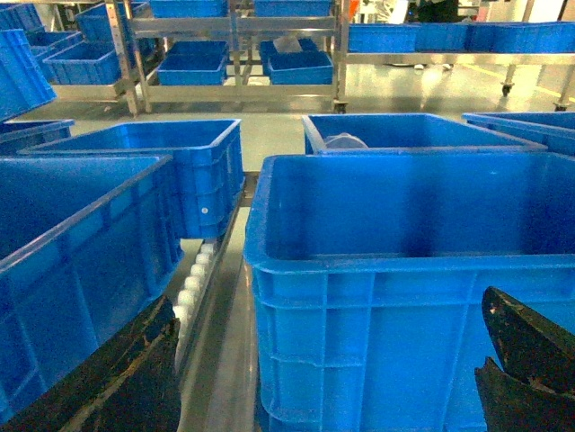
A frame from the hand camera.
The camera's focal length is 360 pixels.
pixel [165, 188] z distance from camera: 51.3 centimetres.
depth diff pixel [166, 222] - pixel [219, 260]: -10.5 centimetres.
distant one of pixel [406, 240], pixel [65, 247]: Pixel [406, 240].
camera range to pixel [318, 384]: 25.8 centimetres.
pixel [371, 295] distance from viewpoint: 22.4 centimetres.
